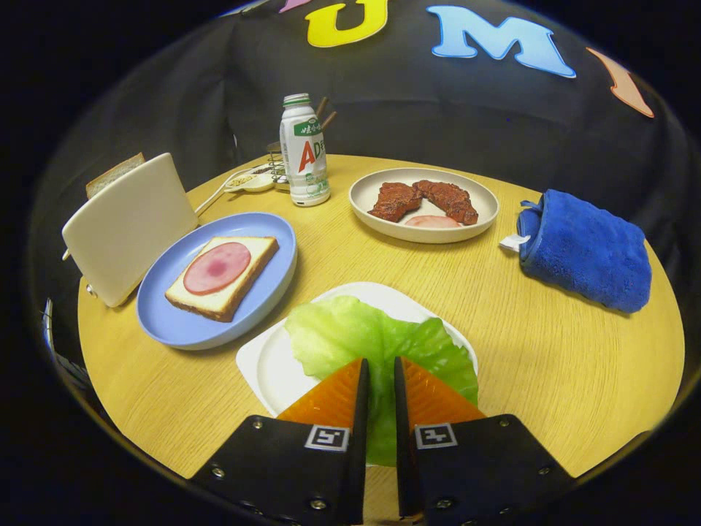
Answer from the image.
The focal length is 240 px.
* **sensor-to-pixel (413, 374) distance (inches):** 4.4
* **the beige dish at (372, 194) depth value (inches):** 13.7
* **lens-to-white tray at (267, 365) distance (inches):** 5.9
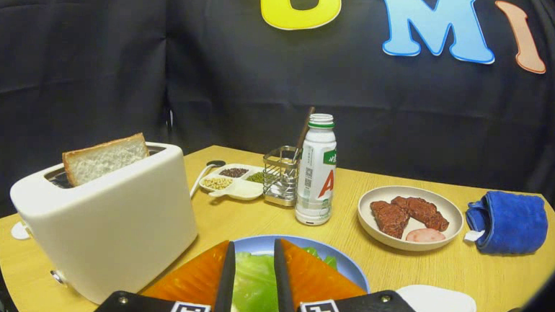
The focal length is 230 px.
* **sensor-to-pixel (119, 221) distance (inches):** 6.7
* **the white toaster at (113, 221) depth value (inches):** 6.5
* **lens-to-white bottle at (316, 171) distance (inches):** 13.4
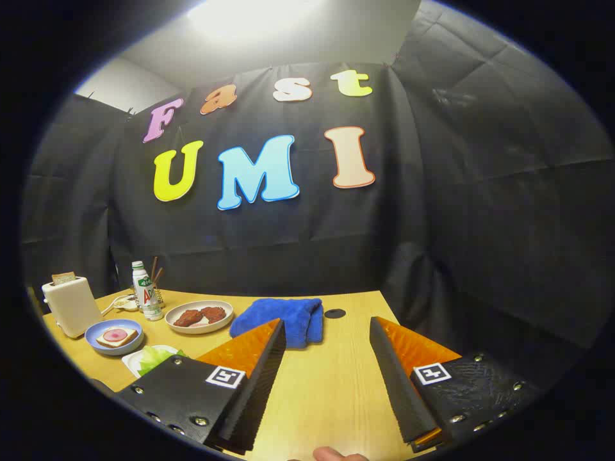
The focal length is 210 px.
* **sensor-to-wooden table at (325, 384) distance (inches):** 9.0
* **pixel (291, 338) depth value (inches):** 13.1
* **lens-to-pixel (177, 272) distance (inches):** 30.1
